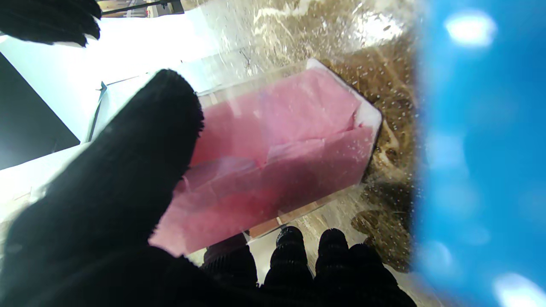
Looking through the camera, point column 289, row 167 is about 92mm away.
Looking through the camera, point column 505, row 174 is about 64mm away.
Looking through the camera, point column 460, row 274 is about 93mm away.
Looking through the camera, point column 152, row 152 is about 58mm away.
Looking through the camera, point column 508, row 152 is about 62mm away.
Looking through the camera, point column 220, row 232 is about 98mm away.
